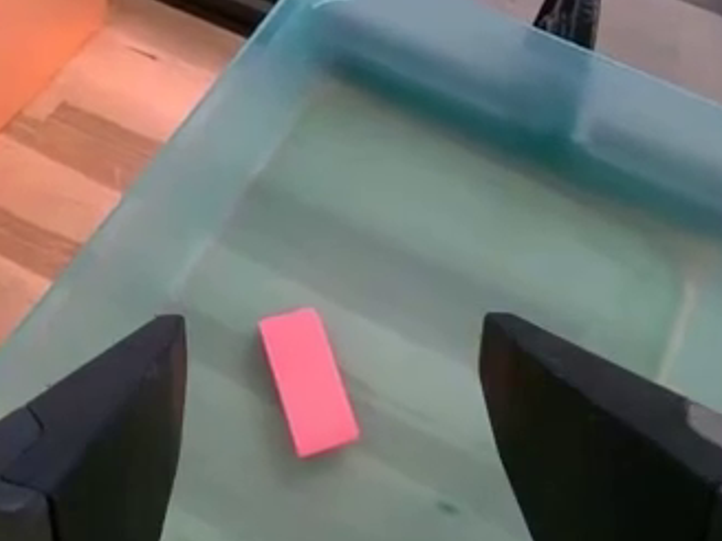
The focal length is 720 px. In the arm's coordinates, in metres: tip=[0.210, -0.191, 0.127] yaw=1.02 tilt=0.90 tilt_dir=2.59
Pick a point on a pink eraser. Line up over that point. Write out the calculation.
Pink eraser: pixel (307, 381)
Going straight down, the gripper lands at: (301, 504)
Gap right in the image ~ 0.002 m
Gap up in the image ~ 0.037 m
Image right, in the arm's axes = (cos(yaw), sin(yaw)) = (cos(1.02), sin(1.02)) = (0.523, 0.852)
Image up, in the arm's axes = (-sin(yaw), cos(yaw)) = (-0.852, 0.523)
Move = gap right * image right + gap up * image up = 0.002 * (0.523, 0.852) + 0.037 * (-0.852, 0.523) = (-0.030, 0.021) m
New position = tip + move = (0.210, -0.191) + (-0.030, 0.021) = (0.180, -0.170) m
Length of the move = sqrt((-0.030)**2 + 0.021**2) = 0.037 m
Lined up to begin with (within 0.02 m)? 0.037 >= 0.02, so no
